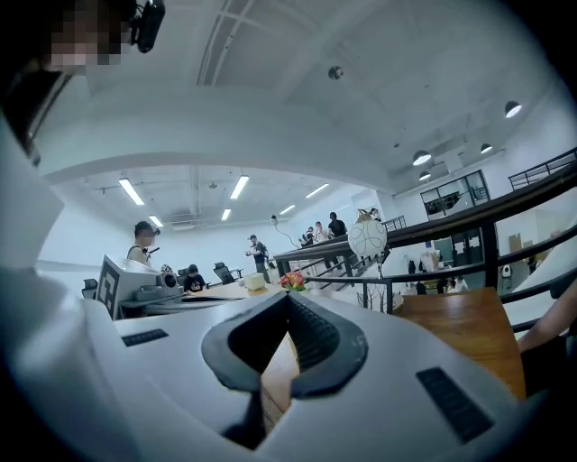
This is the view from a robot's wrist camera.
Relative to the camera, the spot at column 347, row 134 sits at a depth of 279.1 centimeters.
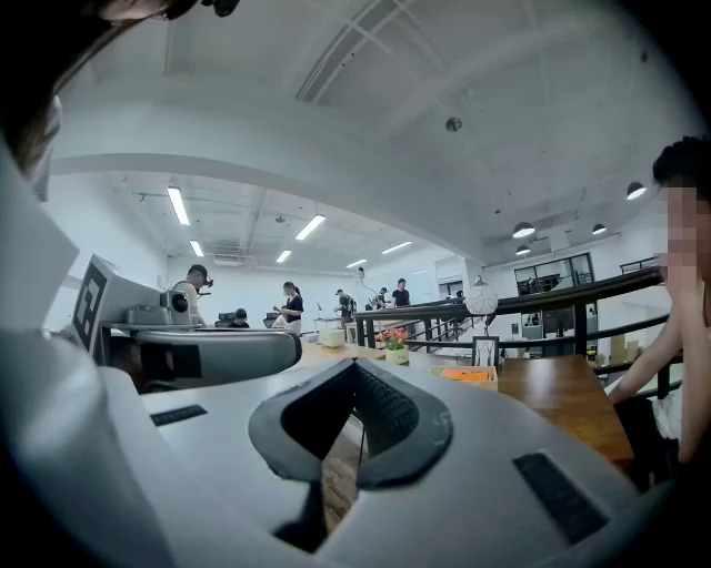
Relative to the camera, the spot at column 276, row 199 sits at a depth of 327.6 centimeters.
